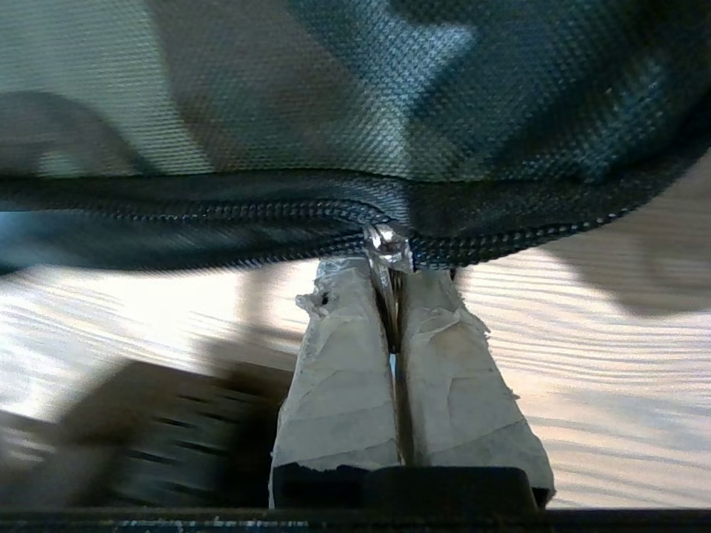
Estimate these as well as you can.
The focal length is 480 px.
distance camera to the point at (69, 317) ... 40.8 cm
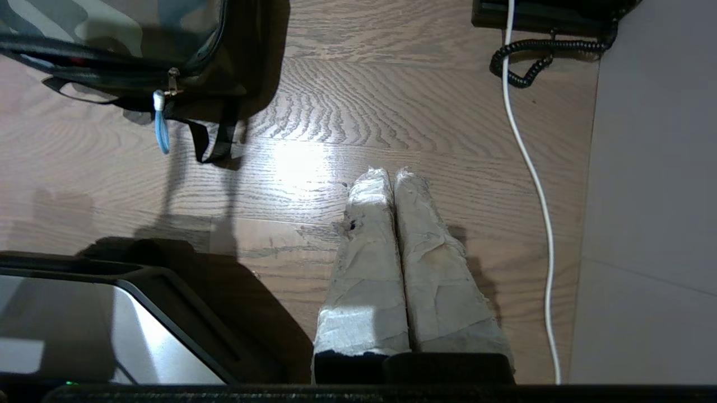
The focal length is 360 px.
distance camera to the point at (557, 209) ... 58.5 cm
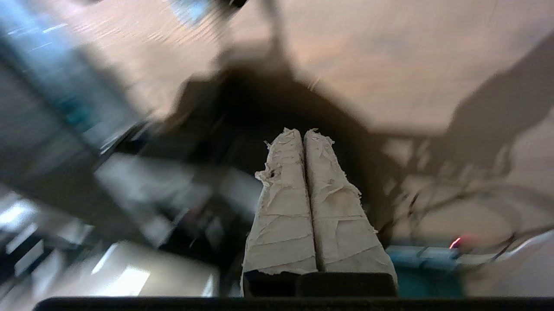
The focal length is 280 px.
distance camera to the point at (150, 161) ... 62.1 cm
